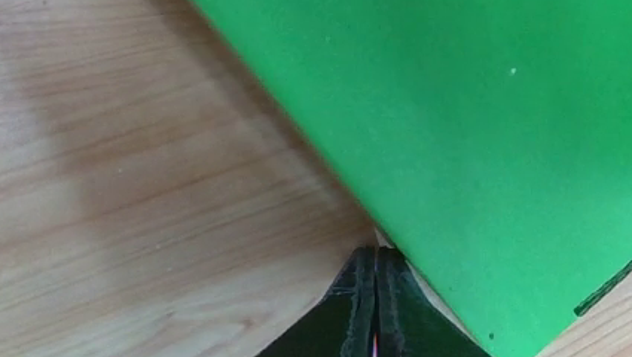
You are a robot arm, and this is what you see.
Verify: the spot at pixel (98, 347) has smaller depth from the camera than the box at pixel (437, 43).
No
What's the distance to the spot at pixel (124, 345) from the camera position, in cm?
~14 cm
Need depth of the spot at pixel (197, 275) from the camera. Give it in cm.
~14 cm
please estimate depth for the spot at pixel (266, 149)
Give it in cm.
~14 cm
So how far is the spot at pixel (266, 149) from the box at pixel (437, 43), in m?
~0.04 m
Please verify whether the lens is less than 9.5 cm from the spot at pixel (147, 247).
No
